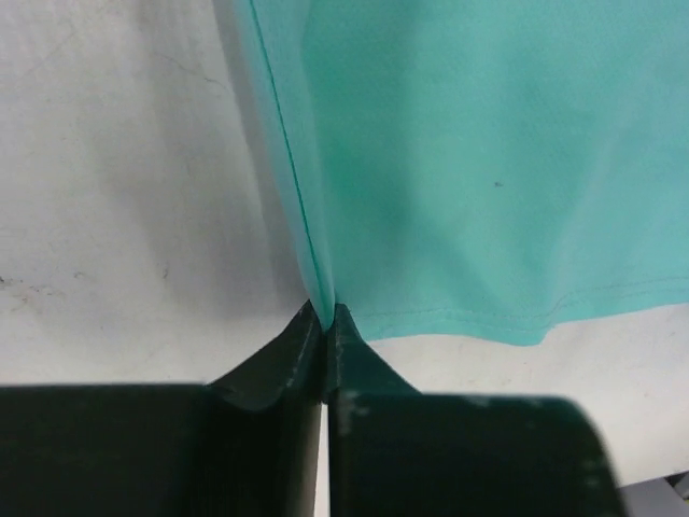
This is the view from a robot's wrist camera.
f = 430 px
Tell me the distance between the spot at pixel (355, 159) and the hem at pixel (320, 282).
44 mm
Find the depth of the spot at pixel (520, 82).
120 mm
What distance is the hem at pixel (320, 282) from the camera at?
145 mm
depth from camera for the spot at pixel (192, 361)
160 mm
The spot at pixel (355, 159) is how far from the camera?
125 mm
